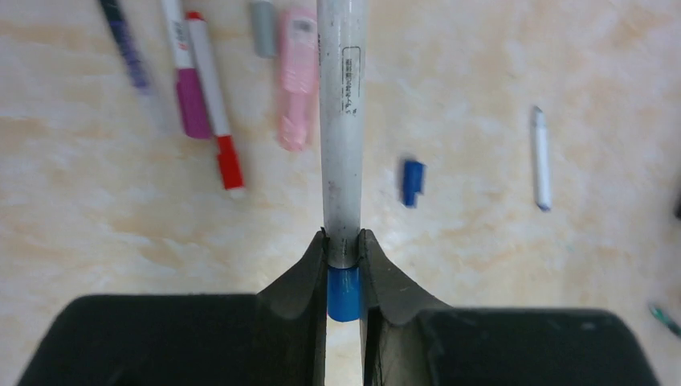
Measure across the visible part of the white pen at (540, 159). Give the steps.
True size: about 8.5 cm
Edge pixels: (537, 107), (543, 210)
Apparent size = sqrt((543 - 537)^2 + (210 - 107)^2) = 103 px
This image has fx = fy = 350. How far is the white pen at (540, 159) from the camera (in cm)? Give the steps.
Distance from the camera = focal length * true size / apparent size = 350 * 8.5 / 103 = 28.9 cm
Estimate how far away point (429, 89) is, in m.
0.250
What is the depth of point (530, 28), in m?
0.259
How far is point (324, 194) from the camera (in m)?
0.130
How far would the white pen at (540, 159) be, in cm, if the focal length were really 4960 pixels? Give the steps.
Distance from the camera = focal length * true size / apparent size = 4960 * 8.5 / 103 = 409.3 cm
